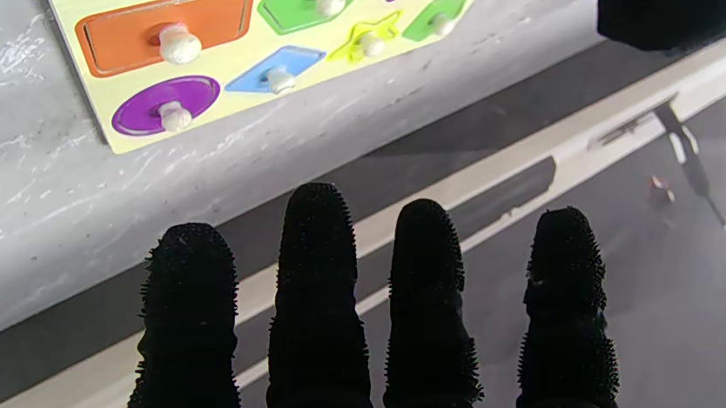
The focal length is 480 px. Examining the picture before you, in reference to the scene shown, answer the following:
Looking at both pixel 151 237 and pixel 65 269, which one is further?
pixel 151 237

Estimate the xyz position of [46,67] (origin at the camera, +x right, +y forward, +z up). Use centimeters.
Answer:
(-10.7, 18.0, 4.7)

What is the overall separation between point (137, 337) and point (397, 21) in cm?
40.1

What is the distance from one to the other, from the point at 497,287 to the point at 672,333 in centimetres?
32.8

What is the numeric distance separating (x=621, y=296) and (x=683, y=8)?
47.7 cm

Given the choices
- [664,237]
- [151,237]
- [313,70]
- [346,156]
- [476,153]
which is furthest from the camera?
[664,237]

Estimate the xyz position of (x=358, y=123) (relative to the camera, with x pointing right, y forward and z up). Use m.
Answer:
(-0.002, 0.458, 0.076)

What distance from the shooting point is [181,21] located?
0.183 meters

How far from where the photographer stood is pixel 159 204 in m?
0.380

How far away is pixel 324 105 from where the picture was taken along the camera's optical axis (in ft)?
1.178

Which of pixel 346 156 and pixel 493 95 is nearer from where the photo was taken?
pixel 346 156

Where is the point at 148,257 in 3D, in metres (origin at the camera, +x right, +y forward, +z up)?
(-0.211, 0.511, -0.054)

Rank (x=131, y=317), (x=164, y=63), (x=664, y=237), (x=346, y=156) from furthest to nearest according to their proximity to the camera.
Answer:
(x=664, y=237), (x=346, y=156), (x=131, y=317), (x=164, y=63)

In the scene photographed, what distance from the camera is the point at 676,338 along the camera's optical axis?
0.690m

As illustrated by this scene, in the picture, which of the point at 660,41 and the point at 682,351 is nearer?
the point at 660,41

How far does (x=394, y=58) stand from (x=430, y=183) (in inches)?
11.76

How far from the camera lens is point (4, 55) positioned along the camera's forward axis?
165mm

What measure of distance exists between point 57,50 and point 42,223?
0.162m

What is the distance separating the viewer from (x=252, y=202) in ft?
1.718

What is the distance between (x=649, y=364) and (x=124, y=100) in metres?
0.760

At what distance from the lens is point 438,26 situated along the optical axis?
309 millimetres

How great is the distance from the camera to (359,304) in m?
0.573

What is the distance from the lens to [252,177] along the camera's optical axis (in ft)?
1.450
